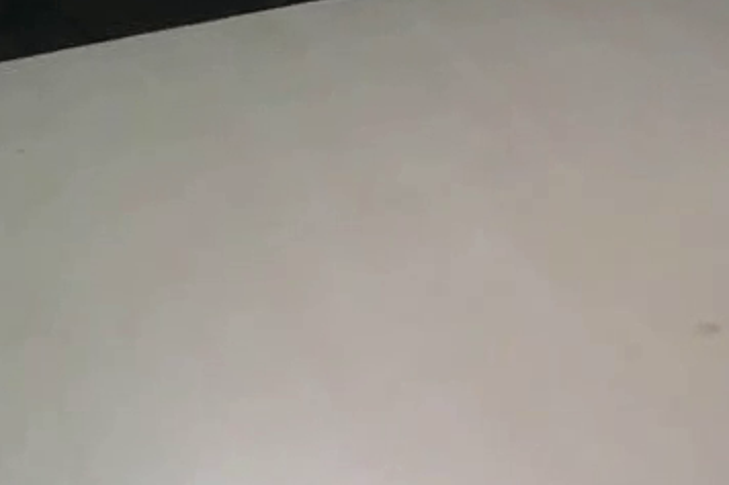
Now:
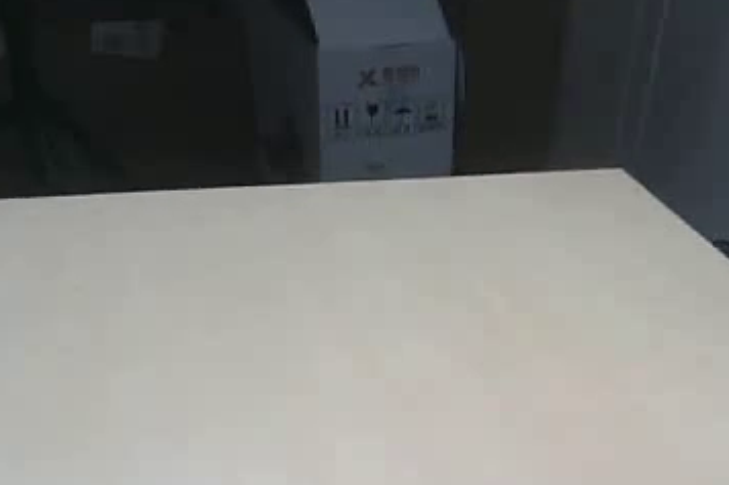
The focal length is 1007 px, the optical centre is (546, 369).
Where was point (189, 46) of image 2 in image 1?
out of view
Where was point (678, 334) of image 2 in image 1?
[726, 100]
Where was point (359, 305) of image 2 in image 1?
[350, 124]
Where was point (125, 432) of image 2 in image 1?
[92, 293]
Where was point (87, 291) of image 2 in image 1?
[46, 153]
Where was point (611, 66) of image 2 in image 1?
out of view
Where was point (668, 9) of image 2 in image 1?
out of view
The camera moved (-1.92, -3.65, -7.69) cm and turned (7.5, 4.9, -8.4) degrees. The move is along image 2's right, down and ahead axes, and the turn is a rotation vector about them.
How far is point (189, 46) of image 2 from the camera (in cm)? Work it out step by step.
Match in image 1: out of view, so can't triangulate
Depth ≈ 167.4 cm
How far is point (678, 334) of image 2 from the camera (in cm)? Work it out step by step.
Match in image 1: (726, 100)
Lens distortion: small
Corrected for the turn = (726, 100) rotated by (-7.5, -4.9, 8.4) degrees = (662, 261)
Disparity in y = 261 − 334 = -73 px
Pixels from centre = 261 − 369 = -108 px
Depth = (focal length × move down − pixels from centre × move ahead) ÷ disparity = (1007 × (-3.65) − (-108) × (-7.69)) ÷ (-73) = (-3675.55 − 830.52) ÷ (-73) = -4506.07 ÷ (-73) = 61.7 cm
